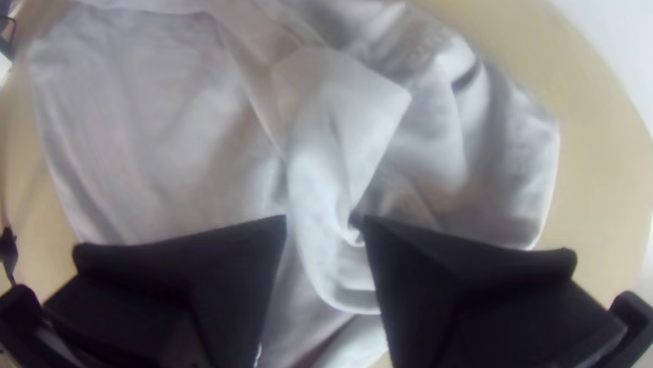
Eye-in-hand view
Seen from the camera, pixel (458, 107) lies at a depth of 16.5 centimetres.
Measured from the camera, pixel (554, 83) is 21.1 centimetres away.
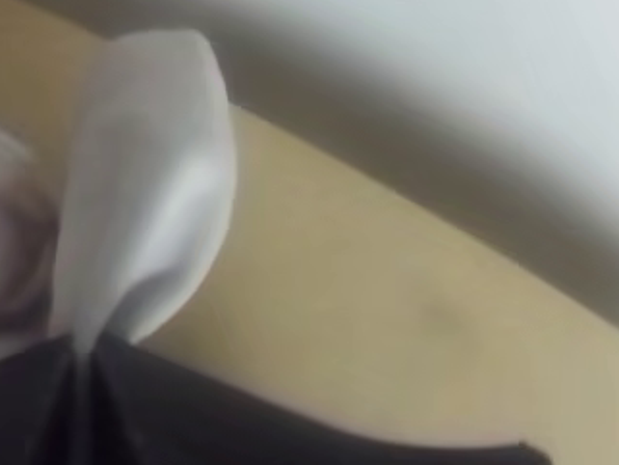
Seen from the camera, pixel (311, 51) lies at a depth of 38.8 centimetres.
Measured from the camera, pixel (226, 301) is 23.3 centimetres away.
